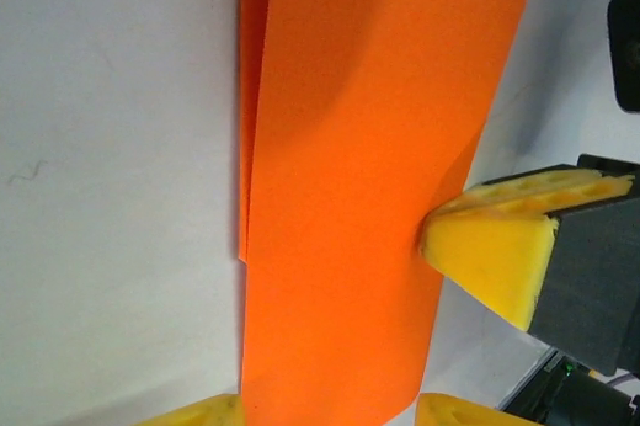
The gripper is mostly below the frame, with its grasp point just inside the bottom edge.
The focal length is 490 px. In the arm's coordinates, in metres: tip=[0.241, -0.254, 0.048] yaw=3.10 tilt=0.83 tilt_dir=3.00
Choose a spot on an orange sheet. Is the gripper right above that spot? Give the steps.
Orange sheet: at (388, 38)
Spot straight below the gripper: (225, 341)
Gap right in the picture ≈ 0.053 m
Gap up in the picture ≈ 0.060 m
Picture right, in the arm's axes = (cos(yaw), sin(yaw)) = (cos(3.10), sin(3.10)) = (-0.999, 0.042)
Picture up, in the arm's axes = (-sin(yaw), cos(yaw)) = (-0.042, -0.999)
Move = gap right × picture right + gap up × picture up = 0.053 × (-0.999, 0.042) + 0.060 × (-0.042, -0.999) = (-0.055, -0.058) m
Target = tip + move = (0.241, -0.254) + (-0.055, -0.058) = (0.186, -0.312) m
Length of the move = √((-0.055)² + (-0.058)²) = 0.080 m
Lined up (within 0.02 m)? 0.080 ≥ 0.02, so no
